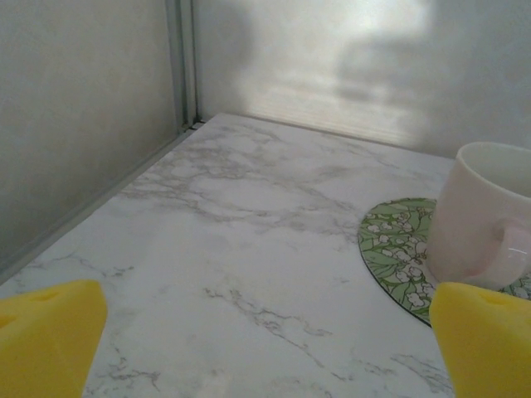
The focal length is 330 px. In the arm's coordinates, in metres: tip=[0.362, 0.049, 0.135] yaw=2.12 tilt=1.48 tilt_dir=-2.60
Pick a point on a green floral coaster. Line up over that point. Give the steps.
Green floral coaster: pixel (394, 253)
Going straight down, the gripper lands: below the picture
Gap right in the picture ≈ 0.122 m
Gap up in the picture ≈ 0.152 m
Picture right, in the arm's axes = (cos(yaw), sin(yaw)) = (cos(2.12), sin(2.12)) = (-0.522, 0.853)
Picture up, in the arm's axes = (-sin(yaw), cos(yaw)) = (-0.853, -0.522)
Move = gap right * picture right + gap up * picture up = 0.122 * (-0.522, 0.853) + 0.152 * (-0.853, -0.522) = (-0.193, 0.025) m
Target = tip + move = (0.362, 0.049) + (-0.193, 0.025) = (0.169, 0.074) m
Distance to move = sqrt((-0.193)^2 + 0.025^2) = 0.195 m
Lined up already (within 0.02 m)? 0.195 >= 0.02, so no
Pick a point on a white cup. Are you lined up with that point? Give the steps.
White cup: pixel (485, 219)
Going straight down, the gripper lands: below the picture
Gap right in the picture ≈ 0.143 m
Gap up in the picture ≈ 0.104 m
Picture right, in the arm's axes = (cos(yaw), sin(yaw)) = (cos(2.12), sin(2.12)) = (-0.522, 0.853)
Picture up, in the arm's axes = (-sin(yaw), cos(yaw)) = (-0.853, -0.522)
Move = gap right * picture right + gap up * picture up = 0.143 * (-0.522, 0.853) + 0.104 * (-0.853, -0.522) = (-0.163, 0.068) m
Target = tip + move = (0.362, 0.049) + (-0.163, 0.068) = (0.199, 0.117) m
Distance to move = sqrt((-0.163)^2 + 0.068^2) = 0.177 m
Lined up (within 0.02 m)? 0.177 >= 0.02, so no
